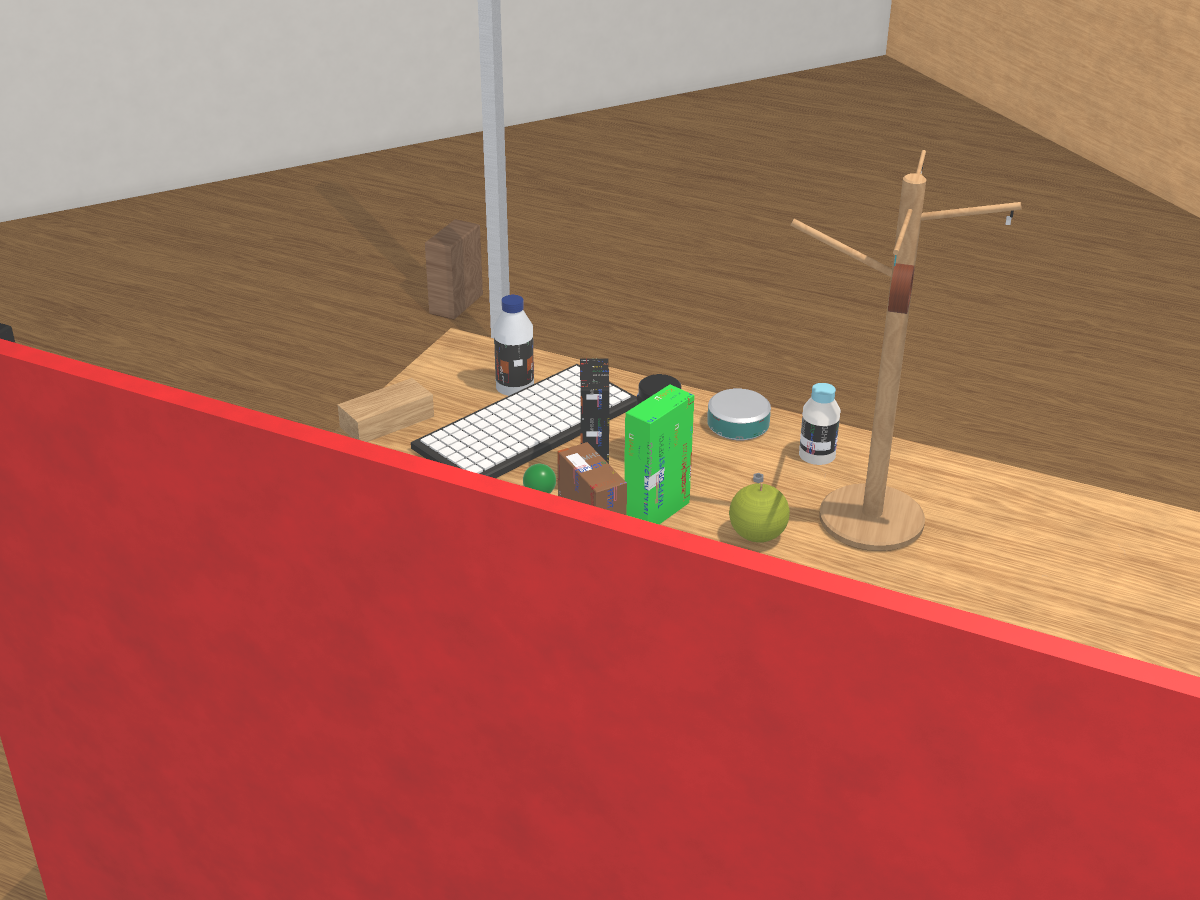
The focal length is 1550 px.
What is the depth value of the box at (x=595, y=404)? (in m)
Answer: 1.92
Does the block at (x=386, y=410) lie beyond 1 metre of the camera?
Answer: yep
The surface at (x=58, y=863) vs the surface at (x=379, y=391), which is nearer the lens?
Answer: surface at (x=58, y=863)
Report the point-to-point distance between the surface at (x=149, y=885) and the box at (x=595, y=404). (in m)
Answer: 0.75
Need the closer of the surface at (x=134, y=42) and the ball at (x=540, y=478) to the camera.
Answer: ball at (x=540, y=478)
I want to know how far the surface at (x=149, y=885) is from the camera. (in m)
Answer: 1.68
Report the depth value at the surface at (x=824, y=421). (in m)
Answer: 2.01
